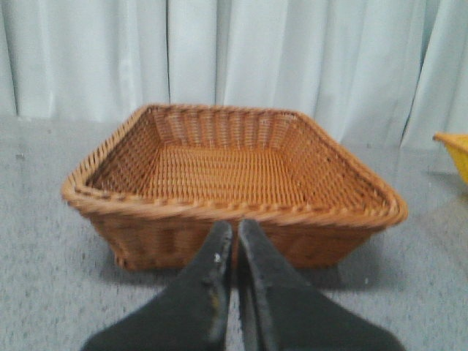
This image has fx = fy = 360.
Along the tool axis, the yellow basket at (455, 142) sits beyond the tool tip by 33.6 centimetres.
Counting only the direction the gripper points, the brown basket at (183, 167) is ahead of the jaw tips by 31.7 centimetres.
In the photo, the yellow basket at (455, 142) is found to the right of the gripper.
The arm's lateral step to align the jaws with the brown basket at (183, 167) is 5.9 centimetres left.
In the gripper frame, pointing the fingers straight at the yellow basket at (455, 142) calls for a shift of 28.4 centimetres right and 6.8 centimetres down.
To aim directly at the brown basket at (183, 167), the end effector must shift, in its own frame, down.
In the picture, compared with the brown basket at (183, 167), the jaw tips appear lower.
